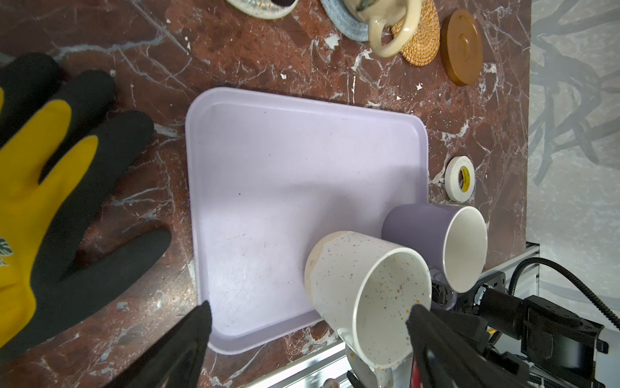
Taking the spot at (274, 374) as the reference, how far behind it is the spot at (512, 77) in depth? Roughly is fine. 236 millimeters
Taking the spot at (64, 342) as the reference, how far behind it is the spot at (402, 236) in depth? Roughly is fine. 107 millimeters
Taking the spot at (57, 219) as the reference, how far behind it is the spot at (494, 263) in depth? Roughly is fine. 324 millimeters
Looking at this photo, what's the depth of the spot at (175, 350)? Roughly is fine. 71 millimeters
